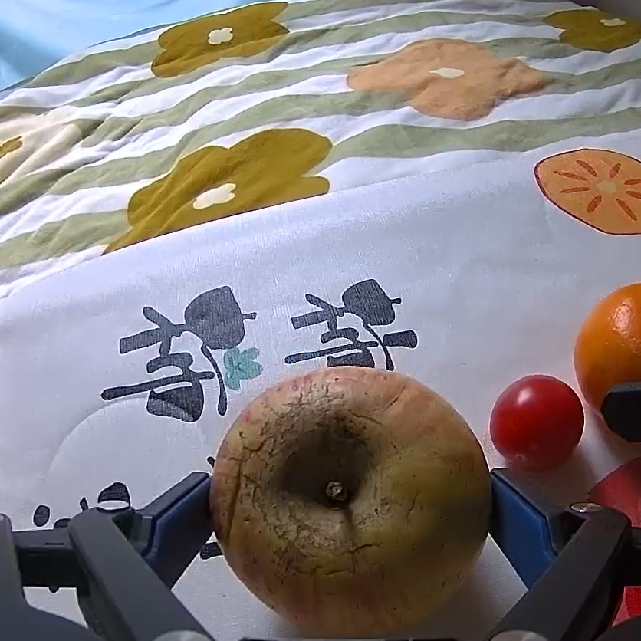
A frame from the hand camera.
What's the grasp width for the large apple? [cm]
roughly 6.5 cm
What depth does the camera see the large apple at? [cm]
Close to 12.4 cm.
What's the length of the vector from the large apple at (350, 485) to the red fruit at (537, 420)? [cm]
About 7.9 cm.
